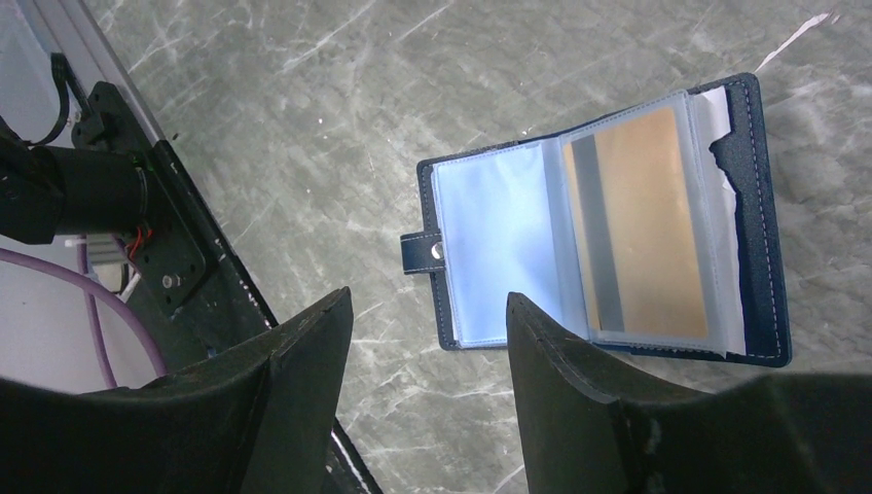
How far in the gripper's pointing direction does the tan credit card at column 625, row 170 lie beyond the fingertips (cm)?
To be level with the tan credit card at column 625, row 170, the gripper must still advance 5.9 centimetres.
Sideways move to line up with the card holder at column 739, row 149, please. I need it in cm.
Measured left/right from the fingertips, the card holder at column 739, row 149 sits 10.9 centimetres to the right.
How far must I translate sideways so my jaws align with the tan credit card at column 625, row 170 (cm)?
With respect to the gripper tips, the lateral displacement of the tan credit card at column 625, row 170 is 8.0 centimetres to the right.
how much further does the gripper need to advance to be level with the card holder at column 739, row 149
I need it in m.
Along where the gripper points, the separation between its tips and the card holder at column 739, row 149 is 0.043 metres.
